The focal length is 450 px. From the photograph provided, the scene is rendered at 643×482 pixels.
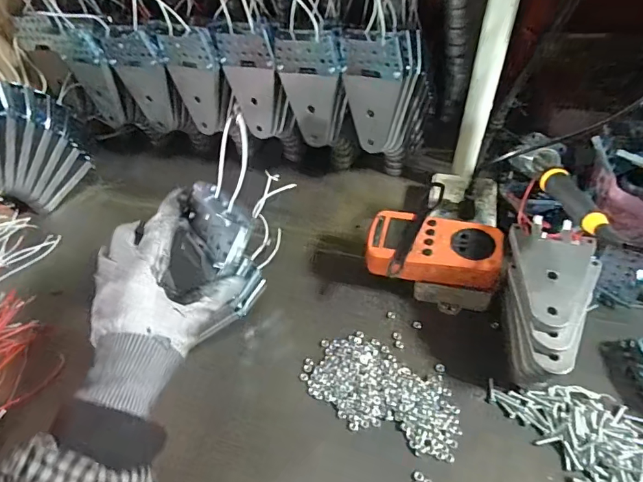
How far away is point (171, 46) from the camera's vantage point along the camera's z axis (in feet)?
1.694

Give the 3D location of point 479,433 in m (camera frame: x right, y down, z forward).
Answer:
(0.135, 0.165, 0.393)

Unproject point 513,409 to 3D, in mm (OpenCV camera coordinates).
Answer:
(168, 149, 405)

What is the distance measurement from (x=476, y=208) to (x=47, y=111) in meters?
0.555

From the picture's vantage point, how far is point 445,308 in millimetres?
478

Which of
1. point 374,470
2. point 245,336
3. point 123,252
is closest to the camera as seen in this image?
point 123,252

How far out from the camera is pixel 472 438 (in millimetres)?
390

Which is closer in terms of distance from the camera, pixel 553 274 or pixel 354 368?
pixel 553 274

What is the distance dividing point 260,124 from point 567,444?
0.461 metres

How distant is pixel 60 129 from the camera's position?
23.66 inches

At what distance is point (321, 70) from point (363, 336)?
0.284 metres

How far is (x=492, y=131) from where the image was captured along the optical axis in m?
0.542

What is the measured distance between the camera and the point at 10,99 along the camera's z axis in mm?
530

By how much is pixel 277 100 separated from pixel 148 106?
0.560ft

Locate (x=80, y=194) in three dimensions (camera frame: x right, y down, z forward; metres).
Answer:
(-0.351, -0.067, 0.649)

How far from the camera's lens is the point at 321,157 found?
0.702 m

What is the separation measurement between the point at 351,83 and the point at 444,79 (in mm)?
241

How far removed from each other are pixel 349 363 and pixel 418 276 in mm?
108

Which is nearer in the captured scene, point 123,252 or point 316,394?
point 123,252

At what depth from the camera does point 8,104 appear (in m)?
0.526

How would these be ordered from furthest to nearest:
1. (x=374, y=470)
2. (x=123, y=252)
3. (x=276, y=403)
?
1. (x=276, y=403)
2. (x=374, y=470)
3. (x=123, y=252)

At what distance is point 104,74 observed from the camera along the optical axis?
0.555 metres

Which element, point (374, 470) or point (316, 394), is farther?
point (316, 394)
